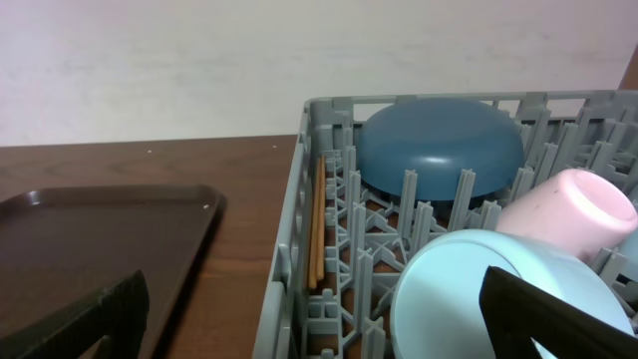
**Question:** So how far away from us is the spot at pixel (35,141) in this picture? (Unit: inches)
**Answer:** roughly 24.7 inches

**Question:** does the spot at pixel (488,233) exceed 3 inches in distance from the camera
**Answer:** yes

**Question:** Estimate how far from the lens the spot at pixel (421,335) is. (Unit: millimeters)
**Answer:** roughly 187 millimeters

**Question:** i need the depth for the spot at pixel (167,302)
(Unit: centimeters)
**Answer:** roughly 29.0 centimeters

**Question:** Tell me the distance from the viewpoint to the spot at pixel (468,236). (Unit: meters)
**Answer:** roughly 0.182 meters

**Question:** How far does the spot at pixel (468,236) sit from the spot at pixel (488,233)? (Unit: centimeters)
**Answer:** roughly 1.1 centimeters

